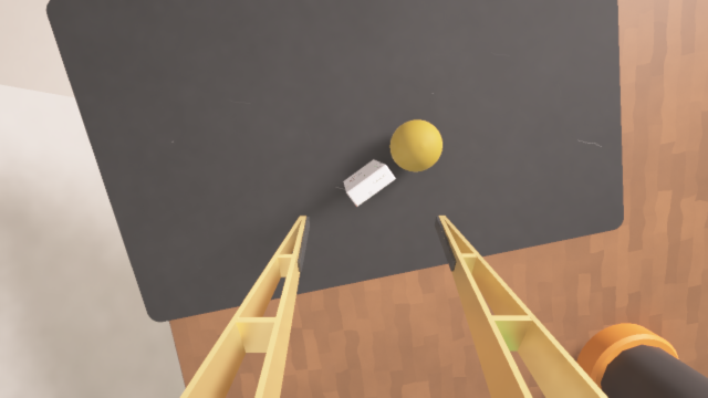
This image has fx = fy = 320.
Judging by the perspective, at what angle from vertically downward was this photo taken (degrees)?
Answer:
11
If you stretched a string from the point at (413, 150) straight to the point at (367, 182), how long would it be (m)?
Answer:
0.048
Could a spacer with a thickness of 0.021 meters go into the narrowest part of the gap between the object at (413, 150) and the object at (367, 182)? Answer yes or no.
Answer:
No
